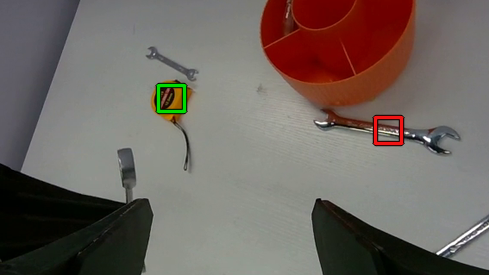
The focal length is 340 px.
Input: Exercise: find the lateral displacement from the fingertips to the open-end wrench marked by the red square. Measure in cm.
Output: 17.2 to the right
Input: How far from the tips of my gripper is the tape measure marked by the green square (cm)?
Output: 38.2
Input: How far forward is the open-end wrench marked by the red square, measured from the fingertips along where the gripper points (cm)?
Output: 18.5
